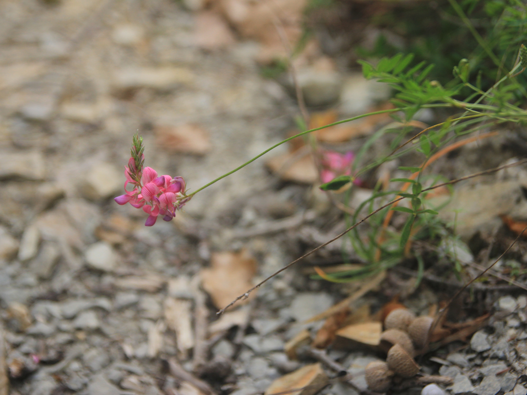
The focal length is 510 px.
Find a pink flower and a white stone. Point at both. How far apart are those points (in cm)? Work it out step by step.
Pink flower: pixel (336, 165), depth ≈ 39.1 cm
White stone: pixel (102, 181), depth ≈ 39.7 cm
Gap in the image plane ≈ 18.3 cm
Depth gap = 39.7 − 39.1 = 0.6 cm
Distance = √(gap in the image plane² + depth gap²) = √(18.3² + 0.6²) = 18.3 cm
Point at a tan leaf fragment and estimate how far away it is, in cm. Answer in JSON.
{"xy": [228, 276], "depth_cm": 35.3}
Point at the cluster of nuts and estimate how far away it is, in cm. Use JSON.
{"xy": [398, 348], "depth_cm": 26.5}
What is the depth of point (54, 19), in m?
0.517
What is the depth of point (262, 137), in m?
0.459
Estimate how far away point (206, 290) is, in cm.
34.3
